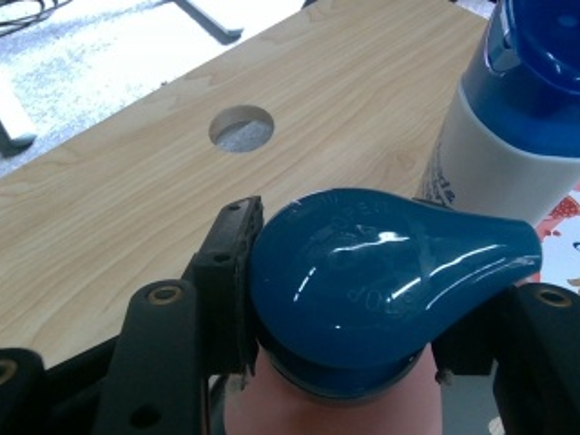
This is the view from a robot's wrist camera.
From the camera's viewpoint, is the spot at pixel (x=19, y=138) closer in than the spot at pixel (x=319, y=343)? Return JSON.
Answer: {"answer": false}
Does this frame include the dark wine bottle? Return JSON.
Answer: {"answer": false}
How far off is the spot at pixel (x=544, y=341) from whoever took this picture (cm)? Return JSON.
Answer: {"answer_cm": 5.9}
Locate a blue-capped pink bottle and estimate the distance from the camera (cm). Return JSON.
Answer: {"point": [377, 281], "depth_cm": 7.2}
